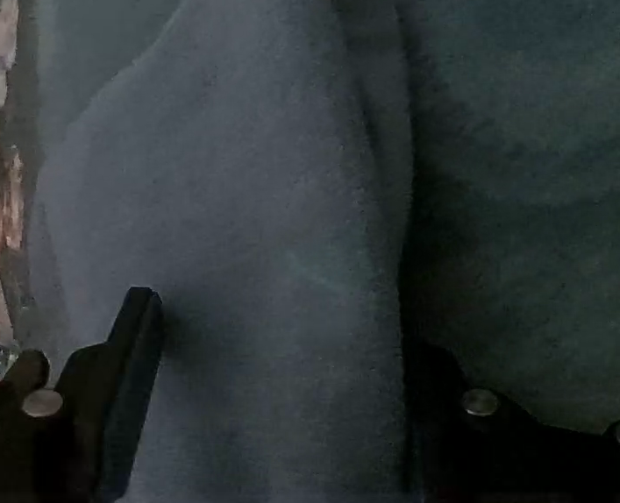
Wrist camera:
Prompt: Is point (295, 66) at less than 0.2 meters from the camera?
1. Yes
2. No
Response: 1. Yes

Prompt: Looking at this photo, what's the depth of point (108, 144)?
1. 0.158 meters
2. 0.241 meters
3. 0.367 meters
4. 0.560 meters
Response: 1. 0.158 meters

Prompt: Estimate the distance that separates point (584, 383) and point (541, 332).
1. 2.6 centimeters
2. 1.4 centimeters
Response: 2. 1.4 centimeters

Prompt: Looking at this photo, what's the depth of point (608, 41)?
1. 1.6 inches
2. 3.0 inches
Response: 2. 3.0 inches

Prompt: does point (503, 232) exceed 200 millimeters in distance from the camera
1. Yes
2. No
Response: 2. No

